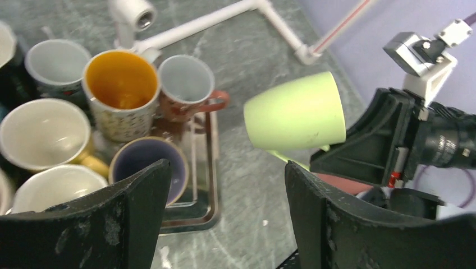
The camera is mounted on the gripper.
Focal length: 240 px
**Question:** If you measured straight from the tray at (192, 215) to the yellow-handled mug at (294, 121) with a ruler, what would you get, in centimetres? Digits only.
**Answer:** 23.8

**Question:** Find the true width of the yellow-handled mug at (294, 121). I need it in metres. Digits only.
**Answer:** 0.102

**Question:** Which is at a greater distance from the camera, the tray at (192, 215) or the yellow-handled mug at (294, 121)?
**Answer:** tray

